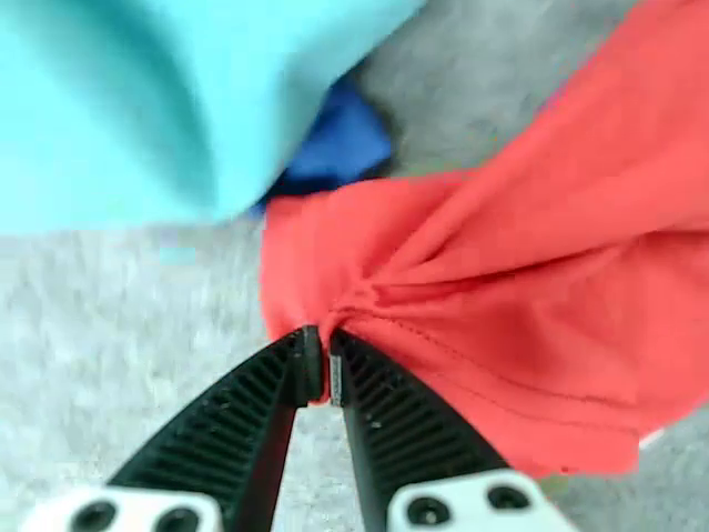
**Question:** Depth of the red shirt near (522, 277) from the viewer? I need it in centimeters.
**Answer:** Roughly 15.1 cm.

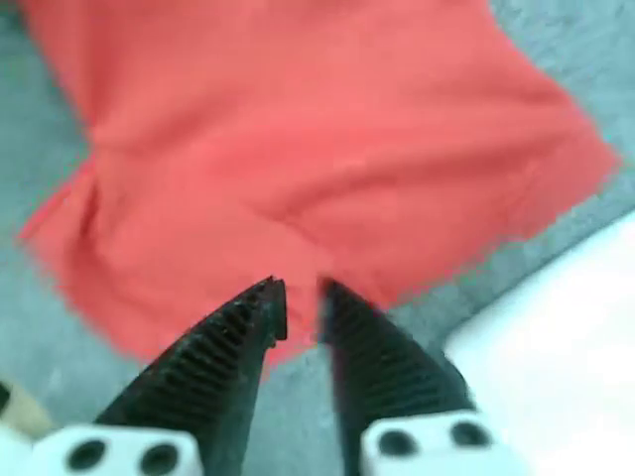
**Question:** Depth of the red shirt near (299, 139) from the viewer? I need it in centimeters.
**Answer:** Roughly 19.1 cm.

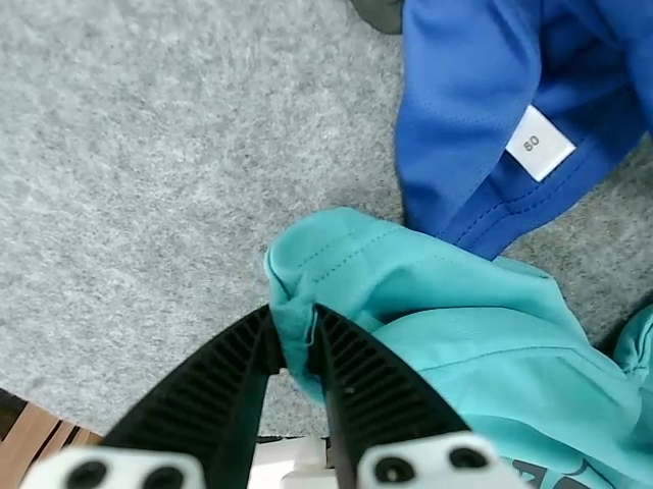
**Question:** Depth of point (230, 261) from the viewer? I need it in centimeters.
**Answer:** Roughly 18.5 cm.

